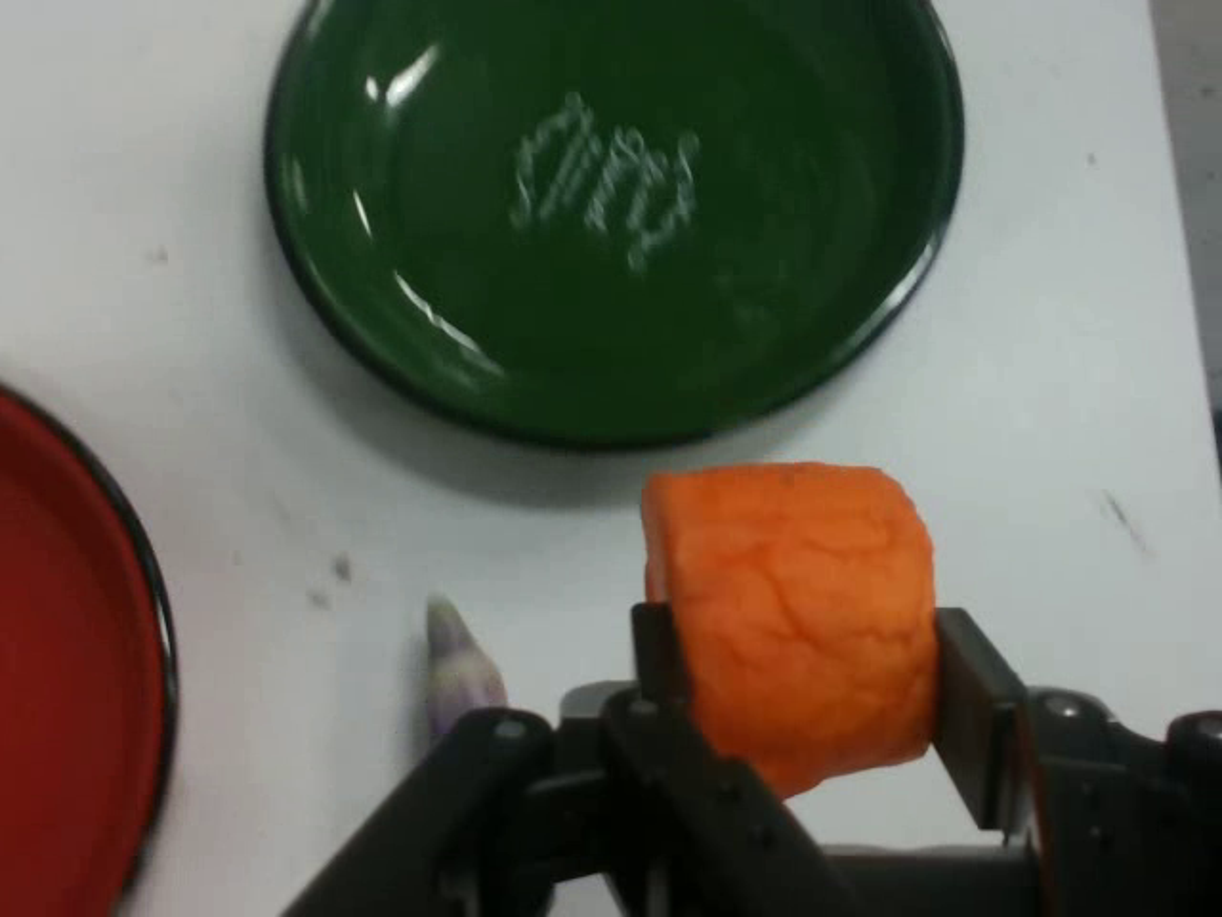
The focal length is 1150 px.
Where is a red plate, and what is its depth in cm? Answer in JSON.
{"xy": [67, 648], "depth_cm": 35.7}
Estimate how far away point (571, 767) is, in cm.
13.3
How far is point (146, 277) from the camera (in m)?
0.40
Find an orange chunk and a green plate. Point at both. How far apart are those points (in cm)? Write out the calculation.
Orange chunk: pixel (795, 616), depth ≈ 16.4 cm
Green plate: pixel (611, 190), depth ≈ 39.7 cm
Offset in the image plane ≈ 11.7 cm
Depth offset = 39.7 − 16.4 = 23.3 cm
Total distance = √(offset in the image plane² + depth offset²) = √(11.7² + 23.3²) = 26.1 cm
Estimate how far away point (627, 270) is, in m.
0.39
